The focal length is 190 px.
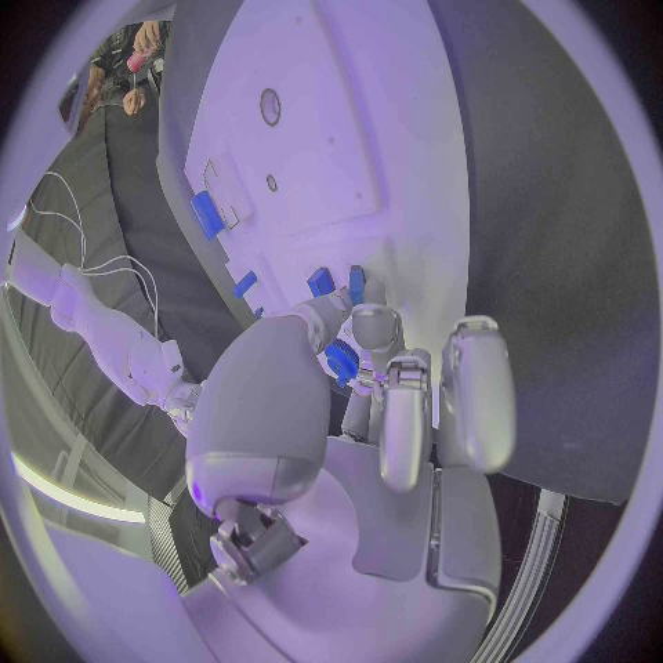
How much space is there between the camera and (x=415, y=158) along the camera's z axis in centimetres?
7.4

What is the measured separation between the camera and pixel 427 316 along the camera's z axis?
131 mm

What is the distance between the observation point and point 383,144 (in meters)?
0.08

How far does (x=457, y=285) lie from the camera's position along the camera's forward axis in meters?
0.10

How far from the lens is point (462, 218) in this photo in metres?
0.08

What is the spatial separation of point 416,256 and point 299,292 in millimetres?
151

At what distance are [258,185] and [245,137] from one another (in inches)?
1.58

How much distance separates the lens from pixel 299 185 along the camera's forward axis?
4.73 inches

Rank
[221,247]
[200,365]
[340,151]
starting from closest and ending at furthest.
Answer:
[340,151] → [221,247] → [200,365]

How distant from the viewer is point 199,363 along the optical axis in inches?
42.25

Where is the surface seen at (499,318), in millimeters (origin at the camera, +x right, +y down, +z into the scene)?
(110, -9, 95)

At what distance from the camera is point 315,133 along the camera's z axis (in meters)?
0.09

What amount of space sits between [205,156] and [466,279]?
0.31 meters

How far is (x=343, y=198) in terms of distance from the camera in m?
0.11

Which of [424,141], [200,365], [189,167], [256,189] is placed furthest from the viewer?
[200,365]

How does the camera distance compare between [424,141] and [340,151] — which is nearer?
[424,141]

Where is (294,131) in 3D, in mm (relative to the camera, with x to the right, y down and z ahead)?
(-26, -106, 93)

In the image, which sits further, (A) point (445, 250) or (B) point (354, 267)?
(B) point (354, 267)

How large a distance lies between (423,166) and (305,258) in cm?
12.3

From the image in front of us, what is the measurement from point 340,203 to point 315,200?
22 mm

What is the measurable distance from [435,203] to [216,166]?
0.681 feet

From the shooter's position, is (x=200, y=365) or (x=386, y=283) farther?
(x=200, y=365)

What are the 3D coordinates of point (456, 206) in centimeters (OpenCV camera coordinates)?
(6.3, -5.3, 7.6)
